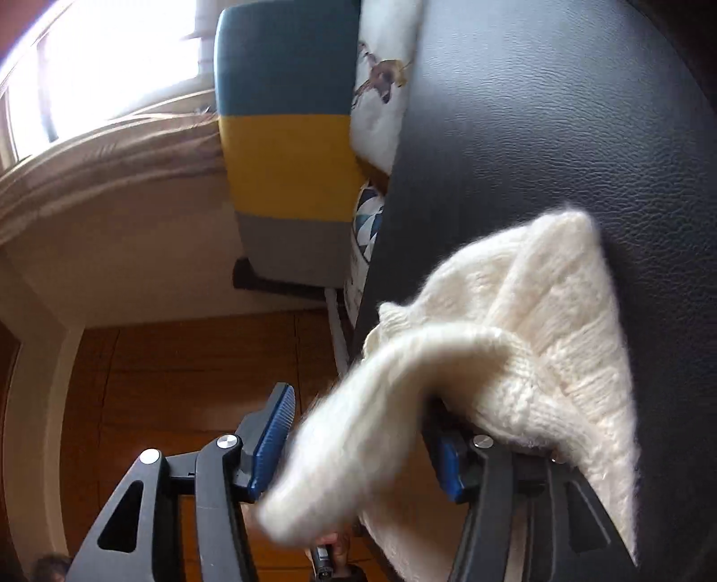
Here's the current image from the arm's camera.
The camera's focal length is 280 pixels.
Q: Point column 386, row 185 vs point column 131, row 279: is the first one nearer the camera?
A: yes
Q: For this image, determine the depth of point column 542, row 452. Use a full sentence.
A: In camera coordinates, point column 542, row 452 has a depth of 2.6 inches.
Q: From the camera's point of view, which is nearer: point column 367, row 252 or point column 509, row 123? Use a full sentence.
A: Weighing point column 367, row 252 against point column 509, row 123 for camera distance, the nearer is point column 509, row 123.
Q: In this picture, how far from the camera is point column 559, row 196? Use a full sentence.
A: The distance from the camera to point column 559, row 196 is 2.9 inches.
